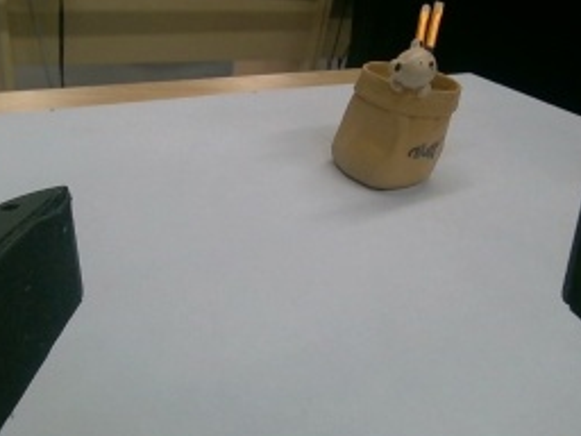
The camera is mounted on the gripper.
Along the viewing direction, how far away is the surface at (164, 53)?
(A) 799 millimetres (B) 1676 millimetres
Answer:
(B)
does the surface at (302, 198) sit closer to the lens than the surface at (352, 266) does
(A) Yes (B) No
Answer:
(B)
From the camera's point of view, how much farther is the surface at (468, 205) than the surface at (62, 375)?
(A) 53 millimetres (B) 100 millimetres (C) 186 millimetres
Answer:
(C)
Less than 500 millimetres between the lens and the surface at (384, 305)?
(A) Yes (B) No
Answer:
(A)
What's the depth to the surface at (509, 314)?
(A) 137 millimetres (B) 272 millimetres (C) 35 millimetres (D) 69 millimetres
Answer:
(B)
